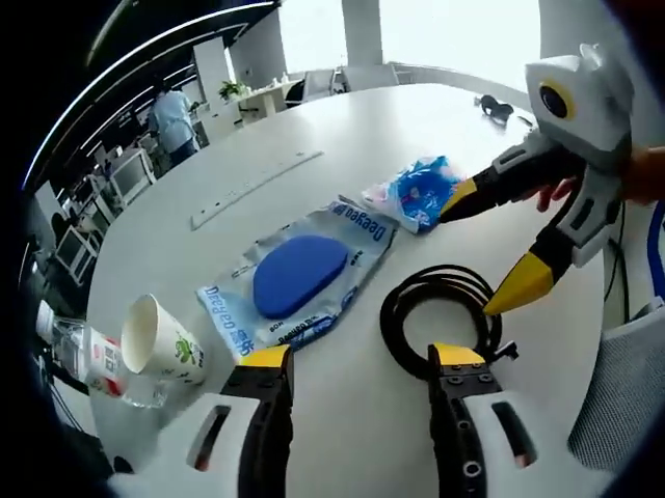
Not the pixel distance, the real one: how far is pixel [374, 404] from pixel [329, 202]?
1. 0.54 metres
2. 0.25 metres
2
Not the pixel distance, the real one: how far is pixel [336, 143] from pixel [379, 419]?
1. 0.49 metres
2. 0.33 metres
1
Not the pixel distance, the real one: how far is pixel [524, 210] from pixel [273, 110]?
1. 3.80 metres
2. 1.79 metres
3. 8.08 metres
1
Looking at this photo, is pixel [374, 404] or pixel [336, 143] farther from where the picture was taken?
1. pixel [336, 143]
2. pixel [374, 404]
1
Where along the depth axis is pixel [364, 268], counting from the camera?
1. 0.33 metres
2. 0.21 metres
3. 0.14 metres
2
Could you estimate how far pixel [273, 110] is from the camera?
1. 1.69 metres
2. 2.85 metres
2
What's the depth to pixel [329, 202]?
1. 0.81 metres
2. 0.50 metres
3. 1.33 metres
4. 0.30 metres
4
